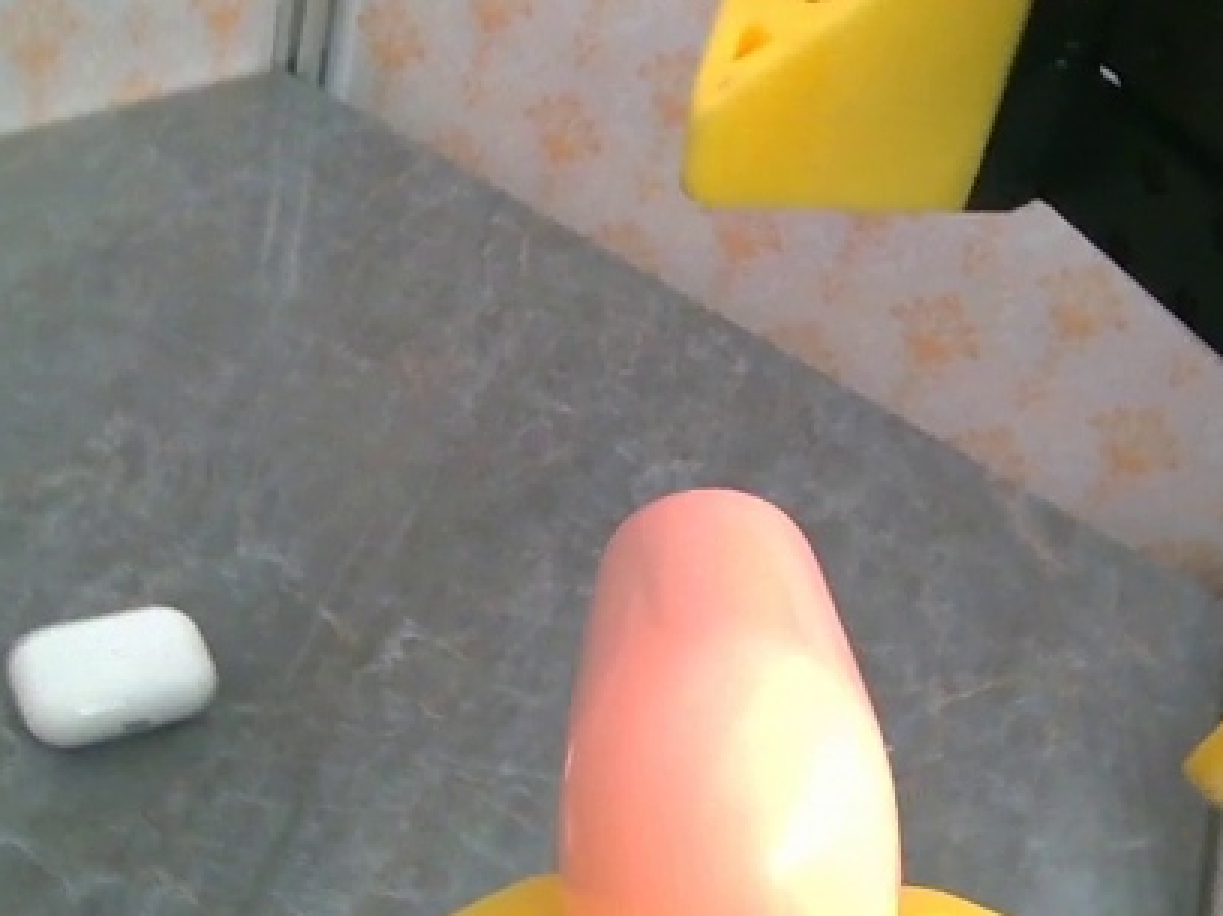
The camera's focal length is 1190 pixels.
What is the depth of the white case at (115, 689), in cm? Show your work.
Real span ≈ 4.3 cm
Endpoints: (97, 615), (127, 735)
Span in the image = √((127 - 97)² + (735 - 615)²) = 124 px
Distance = focal length · real span / span in the image = 1190 · 4.3 / 124 = 41.3 cm
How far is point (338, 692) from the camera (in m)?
0.435
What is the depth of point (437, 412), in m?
0.576
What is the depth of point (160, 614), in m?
0.409
